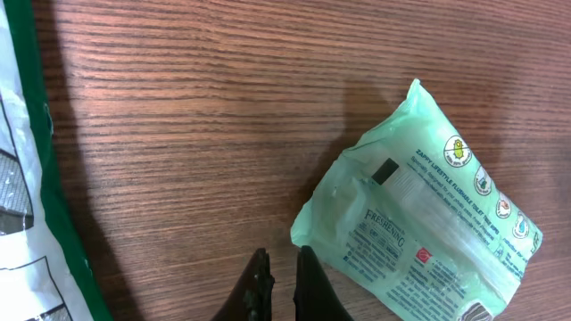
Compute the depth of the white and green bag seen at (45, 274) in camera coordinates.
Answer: ~0.080 meters
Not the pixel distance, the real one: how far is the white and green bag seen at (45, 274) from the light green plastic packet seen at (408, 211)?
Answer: ~0.121 meters
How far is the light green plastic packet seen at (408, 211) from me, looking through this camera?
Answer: ~0.114 meters
